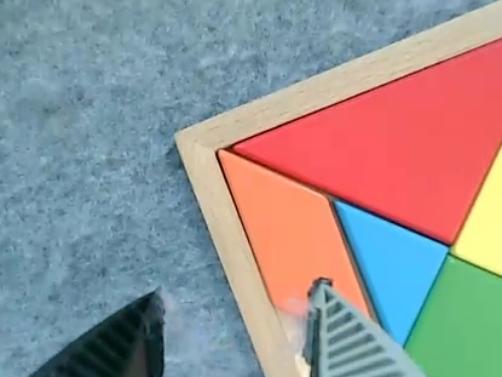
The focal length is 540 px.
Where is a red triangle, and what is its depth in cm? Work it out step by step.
Position in the image: (407, 149)
Edges: (394, 82), (455, 236)
Apparent size = sqrt((455 - 394)^2 + (236 - 82)^2) = 166 px
Actual size ≈ 4.6 cm
Distance from the camera = focal length * actual size / apparent size = 540 * 4.6 / 166 = 15.0 cm
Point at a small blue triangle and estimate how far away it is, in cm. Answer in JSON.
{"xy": [399, 262], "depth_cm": 15.2}
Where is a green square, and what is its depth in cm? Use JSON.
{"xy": [482, 335], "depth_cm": 15.0}
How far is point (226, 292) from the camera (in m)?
0.167
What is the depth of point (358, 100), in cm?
15.4
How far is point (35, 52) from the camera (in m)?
0.172
